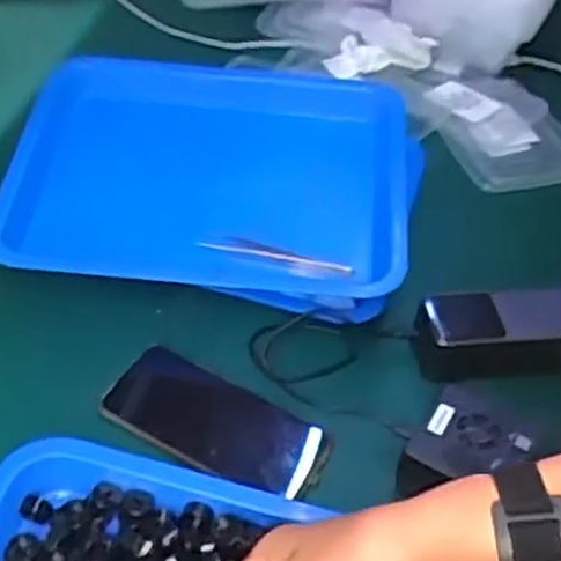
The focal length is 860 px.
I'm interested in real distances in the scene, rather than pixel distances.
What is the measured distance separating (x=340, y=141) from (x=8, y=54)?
40.8cm

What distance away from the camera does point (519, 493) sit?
411 mm

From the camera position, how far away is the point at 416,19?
91.2 centimetres

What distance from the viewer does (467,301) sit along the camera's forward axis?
2.258ft

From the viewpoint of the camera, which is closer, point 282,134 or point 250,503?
point 250,503

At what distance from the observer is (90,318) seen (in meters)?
0.93

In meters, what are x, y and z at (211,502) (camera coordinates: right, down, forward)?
(-0.047, 0.149, 0.571)

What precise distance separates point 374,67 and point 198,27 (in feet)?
0.64

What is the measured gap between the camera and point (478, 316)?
2.229ft

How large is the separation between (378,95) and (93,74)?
0.27 metres

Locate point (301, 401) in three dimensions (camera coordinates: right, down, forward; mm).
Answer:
(16, 93, 653)

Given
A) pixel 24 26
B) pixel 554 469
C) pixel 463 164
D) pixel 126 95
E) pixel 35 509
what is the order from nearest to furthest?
pixel 554 469
pixel 35 509
pixel 126 95
pixel 463 164
pixel 24 26

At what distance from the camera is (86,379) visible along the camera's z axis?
921 millimetres

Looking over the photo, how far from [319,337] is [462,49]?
0.41 m

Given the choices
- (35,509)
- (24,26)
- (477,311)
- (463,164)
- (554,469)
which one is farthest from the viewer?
(24,26)

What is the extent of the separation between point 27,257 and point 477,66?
55.1 cm

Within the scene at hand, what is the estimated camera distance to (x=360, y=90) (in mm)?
796

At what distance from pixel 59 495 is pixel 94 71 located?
1.310ft

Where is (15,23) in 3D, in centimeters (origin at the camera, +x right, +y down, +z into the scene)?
(-29.8, -29.0, 95.3)

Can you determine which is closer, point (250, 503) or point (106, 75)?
point (250, 503)

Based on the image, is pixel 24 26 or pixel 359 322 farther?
pixel 24 26

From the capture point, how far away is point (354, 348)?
693 mm

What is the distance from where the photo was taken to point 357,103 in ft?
2.62
